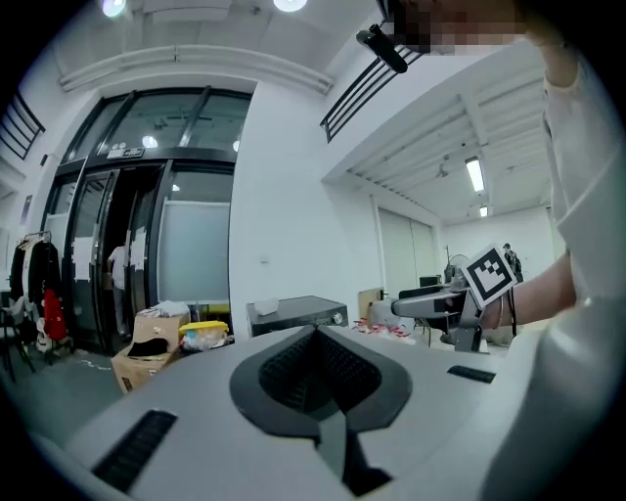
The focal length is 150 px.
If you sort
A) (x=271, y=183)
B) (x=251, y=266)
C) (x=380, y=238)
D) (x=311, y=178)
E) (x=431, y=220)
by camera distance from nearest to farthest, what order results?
(x=251, y=266)
(x=271, y=183)
(x=311, y=178)
(x=380, y=238)
(x=431, y=220)

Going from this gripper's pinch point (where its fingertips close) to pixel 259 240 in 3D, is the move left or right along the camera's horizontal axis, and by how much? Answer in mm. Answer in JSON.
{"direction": "left", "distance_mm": 594}

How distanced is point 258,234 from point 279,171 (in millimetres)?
894

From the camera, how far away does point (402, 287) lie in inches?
112.46

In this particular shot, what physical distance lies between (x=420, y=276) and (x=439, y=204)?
6.467 ft

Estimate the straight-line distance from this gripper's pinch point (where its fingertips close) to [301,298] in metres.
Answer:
1.188

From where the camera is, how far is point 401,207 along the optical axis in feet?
9.665

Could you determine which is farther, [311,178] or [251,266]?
[311,178]

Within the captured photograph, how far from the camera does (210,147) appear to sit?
67.37 inches

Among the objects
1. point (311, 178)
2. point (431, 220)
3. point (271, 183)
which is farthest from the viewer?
point (431, 220)

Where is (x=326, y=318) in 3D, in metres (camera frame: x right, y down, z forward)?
(0.080, 0.400, 0.819)

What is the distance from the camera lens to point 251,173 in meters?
1.600

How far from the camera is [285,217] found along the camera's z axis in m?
1.738

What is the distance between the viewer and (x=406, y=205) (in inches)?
120.60

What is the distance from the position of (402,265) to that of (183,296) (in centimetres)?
385.9

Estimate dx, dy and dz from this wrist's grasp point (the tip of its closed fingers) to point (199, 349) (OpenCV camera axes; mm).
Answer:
(-884, 712, 727)

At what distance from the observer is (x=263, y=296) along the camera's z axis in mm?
1517

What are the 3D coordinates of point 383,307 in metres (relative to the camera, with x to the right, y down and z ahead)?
(1.036, 0.829, 1.937)

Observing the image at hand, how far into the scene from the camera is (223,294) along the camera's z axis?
160.4cm

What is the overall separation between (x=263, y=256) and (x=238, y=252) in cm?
27.5

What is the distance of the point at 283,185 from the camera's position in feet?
5.815

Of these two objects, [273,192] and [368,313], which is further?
[368,313]

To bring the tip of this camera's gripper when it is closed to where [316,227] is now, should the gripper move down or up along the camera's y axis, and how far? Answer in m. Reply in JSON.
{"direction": "up", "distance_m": 0.363}

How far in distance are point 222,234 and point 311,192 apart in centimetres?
130.6

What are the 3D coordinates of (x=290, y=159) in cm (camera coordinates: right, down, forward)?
(-30.5, -128.5, 187.0)

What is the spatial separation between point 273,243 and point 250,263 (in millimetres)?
340
